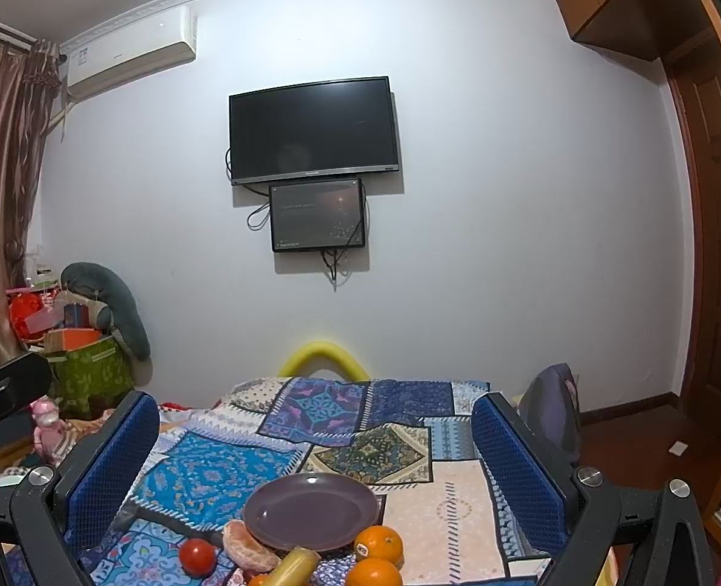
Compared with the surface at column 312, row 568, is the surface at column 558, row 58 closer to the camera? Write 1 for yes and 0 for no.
0
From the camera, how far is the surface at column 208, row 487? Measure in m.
approx. 0.52 metres
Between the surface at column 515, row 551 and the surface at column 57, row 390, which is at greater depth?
the surface at column 57, row 390
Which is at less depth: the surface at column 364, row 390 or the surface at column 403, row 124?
the surface at column 364, row 390
